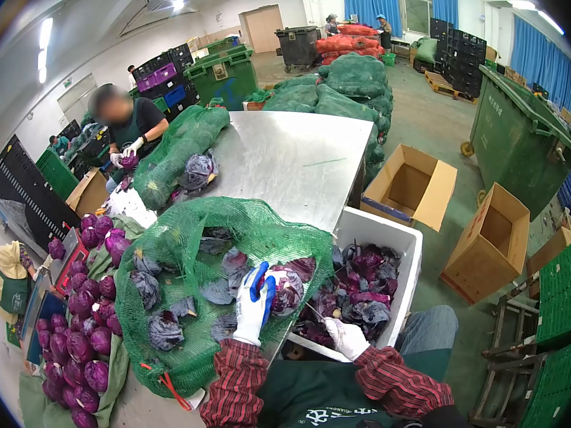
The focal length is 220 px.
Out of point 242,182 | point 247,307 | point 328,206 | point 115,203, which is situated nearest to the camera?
point 247,307

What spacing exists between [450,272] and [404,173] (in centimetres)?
78.2

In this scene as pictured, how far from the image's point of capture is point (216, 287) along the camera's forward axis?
1.814ft

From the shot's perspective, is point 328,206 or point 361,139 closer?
point 328,206

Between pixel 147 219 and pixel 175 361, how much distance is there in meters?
0.649

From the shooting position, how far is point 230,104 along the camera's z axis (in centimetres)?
225.1

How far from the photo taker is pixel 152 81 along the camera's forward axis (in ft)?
8.153

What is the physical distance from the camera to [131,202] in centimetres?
95.2

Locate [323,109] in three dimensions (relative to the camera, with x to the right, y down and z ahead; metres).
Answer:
(0.250, -0.706, 1.349)

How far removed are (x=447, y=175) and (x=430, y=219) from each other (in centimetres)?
38.0

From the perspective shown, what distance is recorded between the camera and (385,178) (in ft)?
3.832

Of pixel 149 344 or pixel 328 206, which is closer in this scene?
pixel 149 344

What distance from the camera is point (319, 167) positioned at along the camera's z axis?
2.595 feet

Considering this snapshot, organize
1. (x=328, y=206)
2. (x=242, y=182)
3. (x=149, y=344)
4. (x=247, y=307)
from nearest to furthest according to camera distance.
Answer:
(x=247, y=307) → (x=149, y=344) → (x=328, y=206) → (x=242, y=182)

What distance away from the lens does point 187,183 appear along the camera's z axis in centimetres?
79.7

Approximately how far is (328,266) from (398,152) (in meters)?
1.078

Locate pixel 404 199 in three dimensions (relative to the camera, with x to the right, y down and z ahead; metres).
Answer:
(1.019, -0.137, 1.681)

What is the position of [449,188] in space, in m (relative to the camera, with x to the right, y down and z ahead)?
(0.893, -0.155, 0.949)

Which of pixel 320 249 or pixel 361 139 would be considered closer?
pixel 320 249

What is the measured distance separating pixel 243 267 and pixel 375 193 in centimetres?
84.5

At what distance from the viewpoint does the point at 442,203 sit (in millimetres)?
915

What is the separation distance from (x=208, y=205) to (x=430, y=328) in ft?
2.259

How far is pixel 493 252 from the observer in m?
0.761
